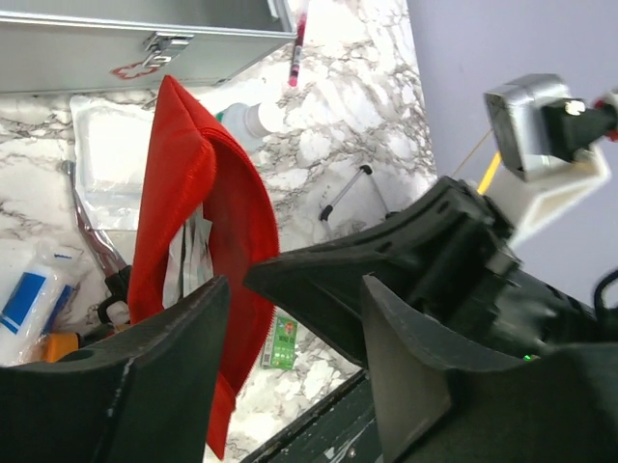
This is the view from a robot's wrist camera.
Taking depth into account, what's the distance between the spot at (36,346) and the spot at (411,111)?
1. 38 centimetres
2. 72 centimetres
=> 2
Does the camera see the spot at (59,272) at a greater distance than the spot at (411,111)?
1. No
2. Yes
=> 1
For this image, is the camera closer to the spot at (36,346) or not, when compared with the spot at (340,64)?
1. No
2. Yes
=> 2
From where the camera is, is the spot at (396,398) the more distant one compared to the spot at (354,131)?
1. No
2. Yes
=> 1
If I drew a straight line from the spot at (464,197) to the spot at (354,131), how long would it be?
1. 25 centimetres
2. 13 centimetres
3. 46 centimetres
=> 3
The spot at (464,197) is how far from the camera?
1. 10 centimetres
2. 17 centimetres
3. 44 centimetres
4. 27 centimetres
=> 2
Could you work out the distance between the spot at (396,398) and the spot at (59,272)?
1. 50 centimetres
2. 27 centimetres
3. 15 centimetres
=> 2
